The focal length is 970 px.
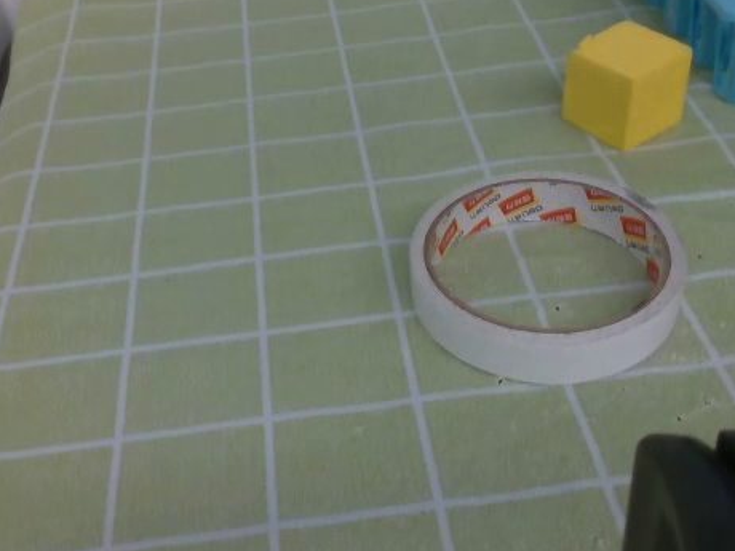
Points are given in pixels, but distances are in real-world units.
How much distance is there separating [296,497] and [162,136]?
0.725 feet

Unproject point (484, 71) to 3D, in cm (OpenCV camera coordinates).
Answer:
(5.8, -10.1, 48.0)

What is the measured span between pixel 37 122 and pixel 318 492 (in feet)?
0.893

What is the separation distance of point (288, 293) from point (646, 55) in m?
0.178

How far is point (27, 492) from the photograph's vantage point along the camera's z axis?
0.300 m

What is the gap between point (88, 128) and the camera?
1.522ft

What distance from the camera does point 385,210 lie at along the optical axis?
1.310ft

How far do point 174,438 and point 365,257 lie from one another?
0.348 ft

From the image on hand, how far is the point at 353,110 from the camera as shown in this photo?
0.459 metres

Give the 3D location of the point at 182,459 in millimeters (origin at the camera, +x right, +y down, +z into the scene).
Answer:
(-58, 58, 307)

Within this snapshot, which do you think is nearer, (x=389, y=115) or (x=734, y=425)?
(x=734, y=425)

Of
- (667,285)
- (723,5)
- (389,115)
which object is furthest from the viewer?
(389,115)

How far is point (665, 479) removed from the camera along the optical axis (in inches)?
4.02

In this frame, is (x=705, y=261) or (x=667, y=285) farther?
(x=705, y=261)

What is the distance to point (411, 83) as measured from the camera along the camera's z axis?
475 mm

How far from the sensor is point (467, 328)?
0.320 meters

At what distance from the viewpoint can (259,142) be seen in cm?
44.5

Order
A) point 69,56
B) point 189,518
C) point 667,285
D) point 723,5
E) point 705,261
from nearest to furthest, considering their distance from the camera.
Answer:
point 189,518
point 667,285
point 705,261
point 723,5
point 69,56

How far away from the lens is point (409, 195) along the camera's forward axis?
1.332 feet

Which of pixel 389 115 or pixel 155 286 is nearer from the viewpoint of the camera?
pixel 155 286

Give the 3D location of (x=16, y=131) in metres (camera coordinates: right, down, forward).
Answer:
(-0.172, -0.071, 0.472)

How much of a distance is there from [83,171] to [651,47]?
0.252 m

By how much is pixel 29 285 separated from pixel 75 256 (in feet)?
0.071
